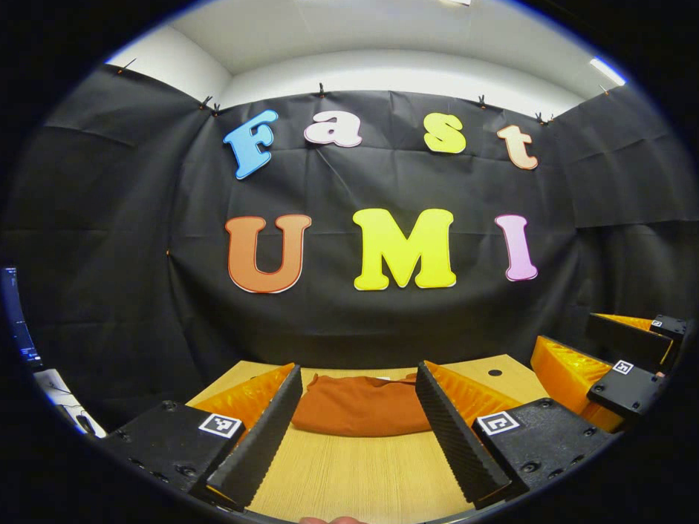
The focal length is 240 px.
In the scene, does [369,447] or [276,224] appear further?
[276,224]

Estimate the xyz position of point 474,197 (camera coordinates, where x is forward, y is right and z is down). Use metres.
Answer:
(0.638, 0.382, -0.229)

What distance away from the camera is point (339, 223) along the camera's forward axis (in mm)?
659

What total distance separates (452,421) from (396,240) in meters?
0.60

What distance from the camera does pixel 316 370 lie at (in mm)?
676

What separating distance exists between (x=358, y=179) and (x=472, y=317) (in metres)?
0.57

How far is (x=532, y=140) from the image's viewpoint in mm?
625

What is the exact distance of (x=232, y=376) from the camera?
58.7 centimetres

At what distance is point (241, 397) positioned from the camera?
3.31 inches

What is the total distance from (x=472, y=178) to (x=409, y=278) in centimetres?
42.2

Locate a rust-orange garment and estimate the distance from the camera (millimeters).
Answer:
(361, 404), 422 millimeters

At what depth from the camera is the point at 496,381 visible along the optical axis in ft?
1.61

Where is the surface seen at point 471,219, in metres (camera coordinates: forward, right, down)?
(0.633, 0.361, -0.148)

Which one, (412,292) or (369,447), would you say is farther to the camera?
(412,292)

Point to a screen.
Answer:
[18, 323]

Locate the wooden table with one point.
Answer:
(364, 479)

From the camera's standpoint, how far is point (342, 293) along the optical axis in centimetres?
64.6

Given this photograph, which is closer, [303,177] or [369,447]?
[369,447]

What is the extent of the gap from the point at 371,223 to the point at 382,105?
52.4 cm

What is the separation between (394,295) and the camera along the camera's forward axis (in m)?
0.64
